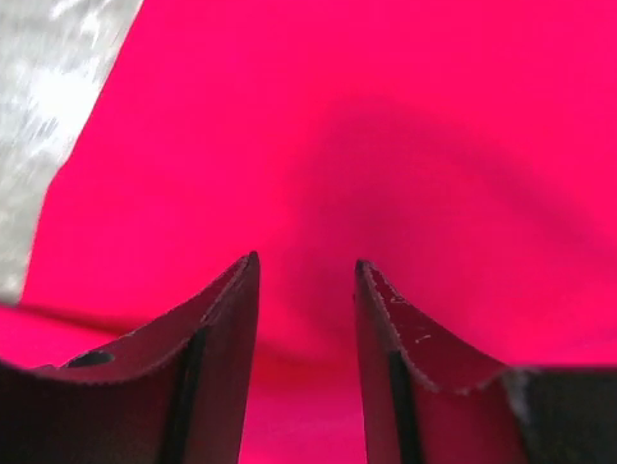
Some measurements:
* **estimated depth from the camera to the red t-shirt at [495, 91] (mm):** 179
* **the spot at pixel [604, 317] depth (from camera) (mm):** 208
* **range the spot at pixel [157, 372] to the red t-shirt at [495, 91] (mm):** 160
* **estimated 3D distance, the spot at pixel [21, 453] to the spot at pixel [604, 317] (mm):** 223
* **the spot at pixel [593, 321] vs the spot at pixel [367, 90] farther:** spot at pixel [593, 321]
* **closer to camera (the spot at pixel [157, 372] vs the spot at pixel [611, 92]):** spot at pixel [157, 372]
